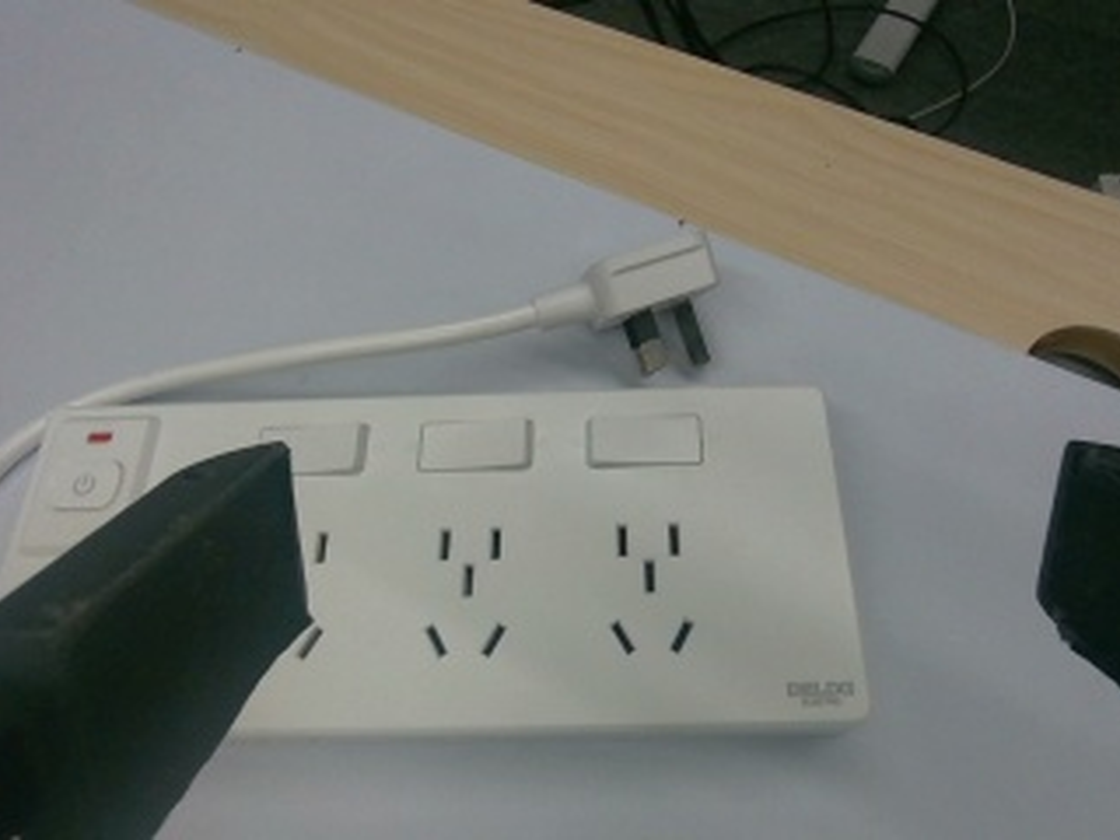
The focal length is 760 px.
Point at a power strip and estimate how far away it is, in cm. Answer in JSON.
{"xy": [575, 547], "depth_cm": 18.7}
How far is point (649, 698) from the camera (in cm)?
17.1
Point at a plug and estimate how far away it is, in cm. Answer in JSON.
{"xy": [638, 288], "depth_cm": 21.0}
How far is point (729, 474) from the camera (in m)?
0.193
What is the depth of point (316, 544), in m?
0.191
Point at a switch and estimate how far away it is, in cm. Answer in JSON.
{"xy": [652, 439], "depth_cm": 19.8}
